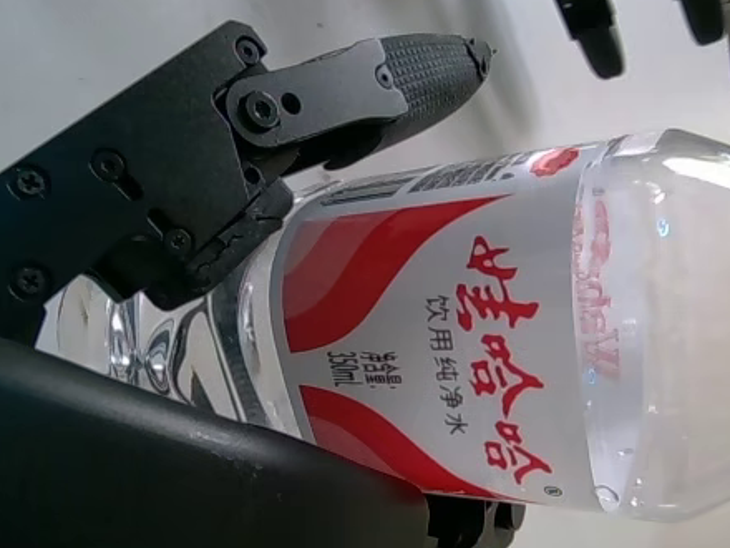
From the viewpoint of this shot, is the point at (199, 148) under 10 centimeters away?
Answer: Yes.
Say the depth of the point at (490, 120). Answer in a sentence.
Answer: From the viewpoint of this photo, the point at (490, 120) is 40.1 centimeters away.
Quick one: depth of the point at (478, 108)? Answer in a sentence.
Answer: The point at (478, 108) appears at a camera distance of 39.0 centimeters.
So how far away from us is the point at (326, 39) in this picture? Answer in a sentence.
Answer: The depth of the point at (326, 39) is 29.0 centimeters.
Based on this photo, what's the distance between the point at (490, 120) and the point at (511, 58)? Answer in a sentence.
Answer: The distance from the point at (490, 120) to the point at (511, 58) is 5.0 centimeters.
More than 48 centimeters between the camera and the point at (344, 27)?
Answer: No.
